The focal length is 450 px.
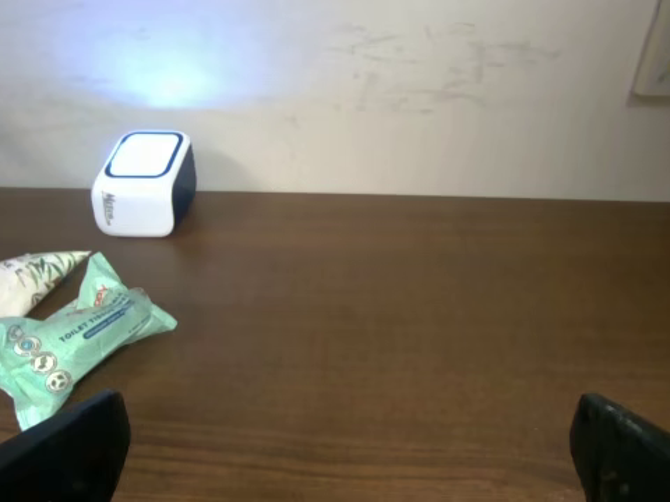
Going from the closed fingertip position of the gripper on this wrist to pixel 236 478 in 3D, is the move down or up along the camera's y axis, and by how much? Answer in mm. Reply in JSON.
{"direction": "down", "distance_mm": 98}

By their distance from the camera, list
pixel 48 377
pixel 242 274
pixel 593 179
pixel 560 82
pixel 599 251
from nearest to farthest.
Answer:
1. pixel 48 377
2. pixel 242 274
3. pixel 599 251
4. pixel 560 82
5. pixel 593 179

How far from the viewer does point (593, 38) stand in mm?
515

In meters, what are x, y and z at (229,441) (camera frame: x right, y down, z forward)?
(-0.066, 0.120, 0.286)

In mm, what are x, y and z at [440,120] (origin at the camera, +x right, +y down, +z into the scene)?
(135, -167, 576)

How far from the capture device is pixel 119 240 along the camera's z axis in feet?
1.687

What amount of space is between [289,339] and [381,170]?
32.1 centimetres

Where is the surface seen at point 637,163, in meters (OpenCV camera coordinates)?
(0.402, -0.116, 0.586)

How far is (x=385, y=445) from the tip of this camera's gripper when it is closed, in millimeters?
208

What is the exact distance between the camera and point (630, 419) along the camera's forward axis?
7.7 cm

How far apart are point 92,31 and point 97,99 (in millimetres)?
82

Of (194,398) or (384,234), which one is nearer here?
(194,398)

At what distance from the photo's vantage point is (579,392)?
31.8 centimetres

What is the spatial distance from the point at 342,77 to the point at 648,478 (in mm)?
550

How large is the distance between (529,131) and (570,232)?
0.142 meters

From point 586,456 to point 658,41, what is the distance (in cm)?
59.5

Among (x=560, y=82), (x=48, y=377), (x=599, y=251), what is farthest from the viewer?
(x=560, y=82)

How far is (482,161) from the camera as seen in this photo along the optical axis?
0.599m

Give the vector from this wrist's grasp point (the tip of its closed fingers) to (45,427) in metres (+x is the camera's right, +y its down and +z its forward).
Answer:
(-0.051, -0.005, -0.019)

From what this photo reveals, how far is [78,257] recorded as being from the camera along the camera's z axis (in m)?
0.441

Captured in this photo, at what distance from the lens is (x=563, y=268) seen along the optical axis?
462 mm

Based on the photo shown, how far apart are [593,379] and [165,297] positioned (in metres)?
0.363

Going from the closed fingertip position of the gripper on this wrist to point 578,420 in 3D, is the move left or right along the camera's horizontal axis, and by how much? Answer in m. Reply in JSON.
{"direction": "right", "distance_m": 0.048}

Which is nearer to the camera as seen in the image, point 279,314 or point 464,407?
point 464,407

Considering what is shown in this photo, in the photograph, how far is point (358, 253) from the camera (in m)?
0.488

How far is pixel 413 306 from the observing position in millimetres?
408

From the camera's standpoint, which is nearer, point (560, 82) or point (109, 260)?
point (109, 260)
